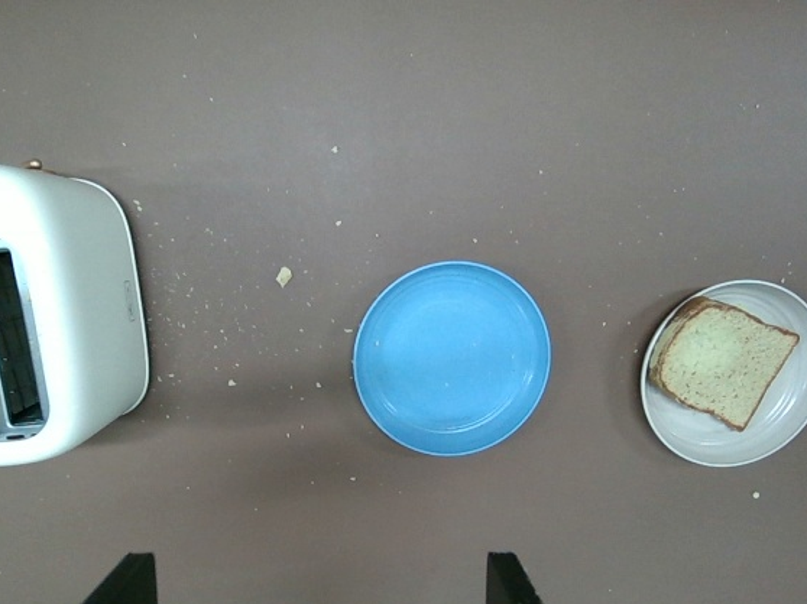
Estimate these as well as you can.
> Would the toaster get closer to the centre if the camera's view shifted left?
yes
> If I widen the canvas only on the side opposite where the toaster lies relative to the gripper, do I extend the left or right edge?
right
